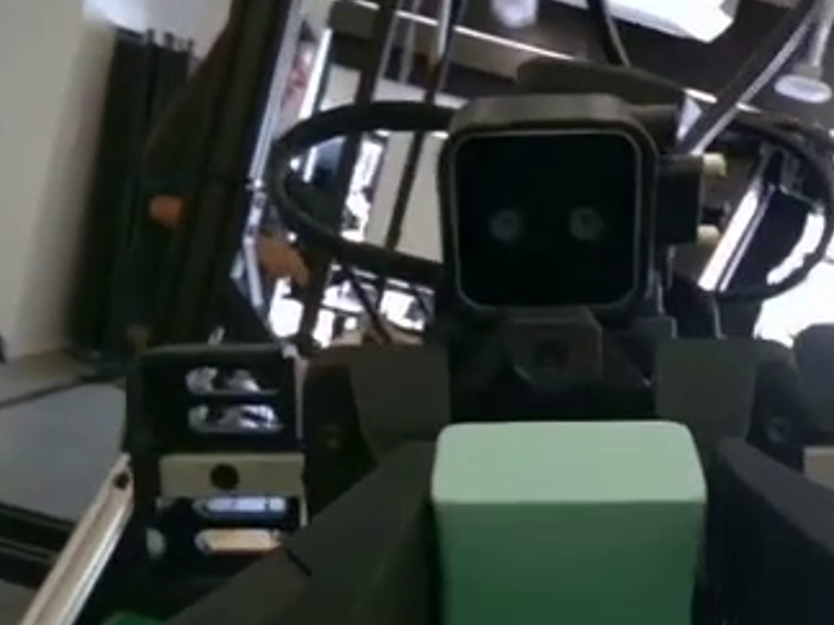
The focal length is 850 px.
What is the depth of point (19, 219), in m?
3.37
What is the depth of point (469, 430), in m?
0.10
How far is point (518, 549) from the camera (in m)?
0.09
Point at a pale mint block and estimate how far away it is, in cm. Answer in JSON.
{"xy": [565, 500], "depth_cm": 9.0}
